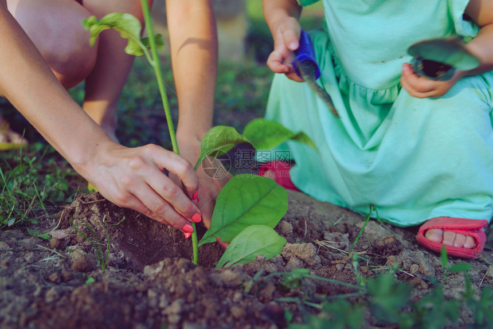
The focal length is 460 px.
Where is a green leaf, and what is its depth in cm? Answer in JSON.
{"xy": [245, 206], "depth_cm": 57.1}
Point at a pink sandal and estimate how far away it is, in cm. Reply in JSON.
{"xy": [457, 228], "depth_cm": 65.3}
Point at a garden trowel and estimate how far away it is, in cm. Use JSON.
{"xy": [310, 69], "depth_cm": 61.9}
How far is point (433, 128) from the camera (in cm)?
65.1
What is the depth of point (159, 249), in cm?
58.4
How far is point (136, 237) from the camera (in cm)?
58.6
